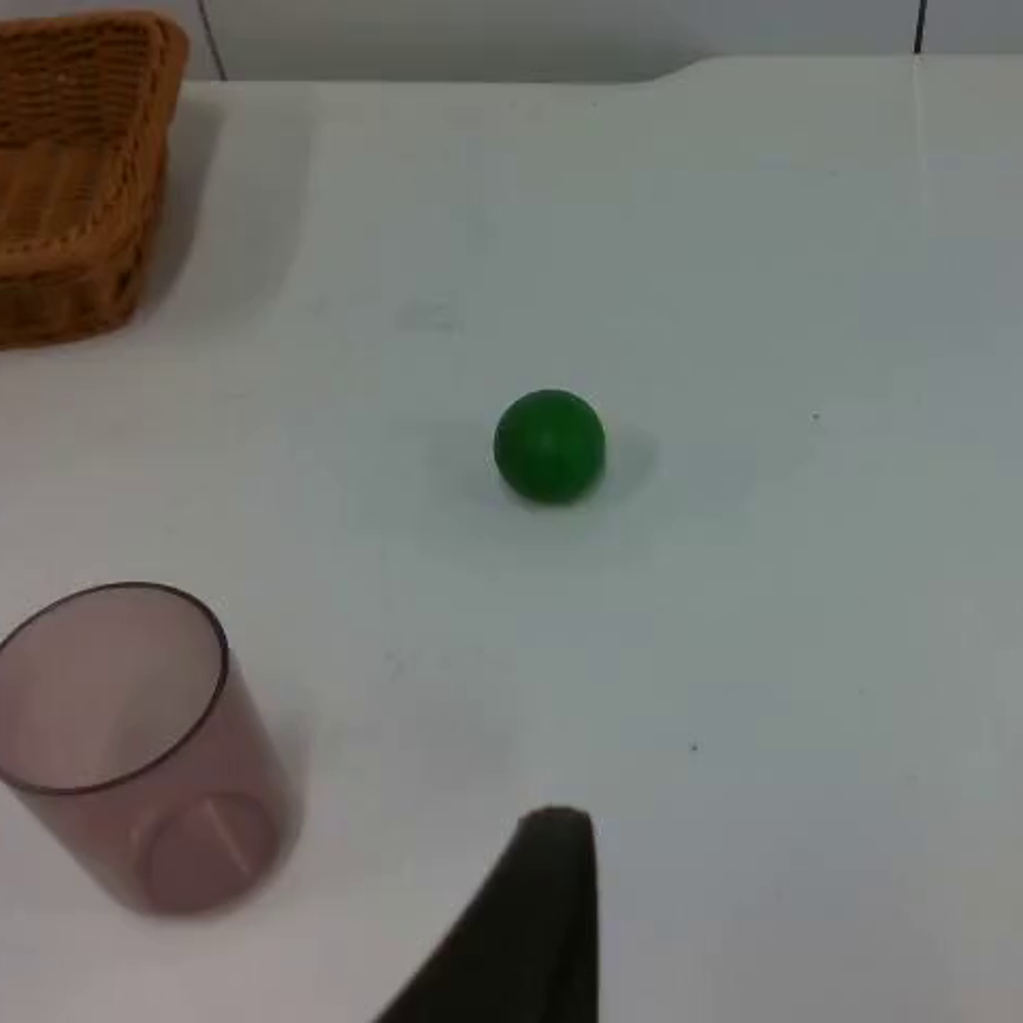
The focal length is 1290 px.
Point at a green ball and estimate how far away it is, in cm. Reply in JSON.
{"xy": [550, 446], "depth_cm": 50.6}
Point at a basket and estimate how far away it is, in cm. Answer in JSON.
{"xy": [69, 173], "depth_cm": 67.8}
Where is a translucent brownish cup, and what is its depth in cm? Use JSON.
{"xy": [122, 747], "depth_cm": 41.3}
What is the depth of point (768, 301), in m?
0.604
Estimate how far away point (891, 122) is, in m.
0.698
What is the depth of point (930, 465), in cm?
53.1
